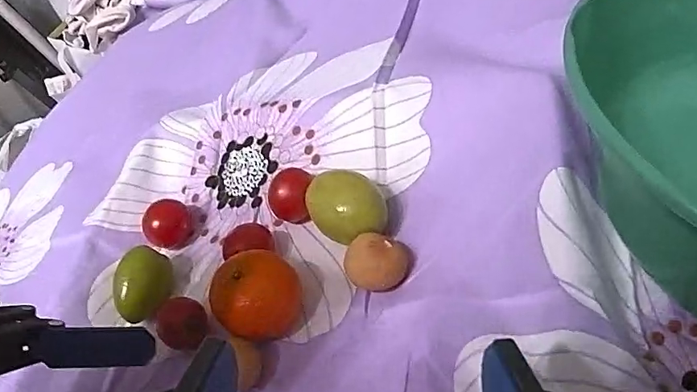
Do you know how wide the tan round fruit at column 377, row 265 is? (Unit: m)
Answer: 0.029 m
Tell me the distance between the green apple at column 345, row 207 and the tan round fruit at column 377, row 265. (Unit: m)
Answer: 0.034 m
